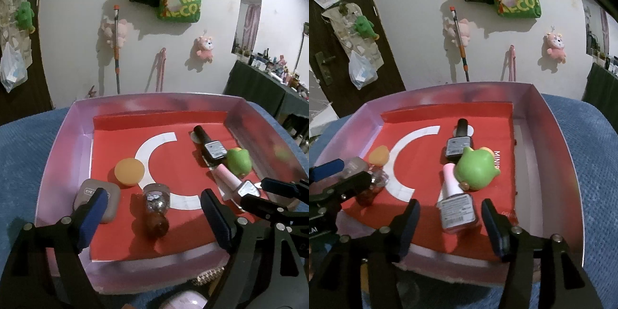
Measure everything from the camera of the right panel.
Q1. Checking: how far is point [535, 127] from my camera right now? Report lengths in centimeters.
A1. Approximately 17.7 centimeters

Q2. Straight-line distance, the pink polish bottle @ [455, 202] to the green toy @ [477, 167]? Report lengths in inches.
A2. Approximately 1.5 inches

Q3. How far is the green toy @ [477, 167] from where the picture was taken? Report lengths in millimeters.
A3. Approximately 138 millimeters

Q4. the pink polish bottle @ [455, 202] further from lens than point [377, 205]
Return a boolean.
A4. False

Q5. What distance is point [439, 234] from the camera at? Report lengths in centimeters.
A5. Approximately 13.0 centimeters

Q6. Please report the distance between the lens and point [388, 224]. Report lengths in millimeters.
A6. Approximately 139 millimeters

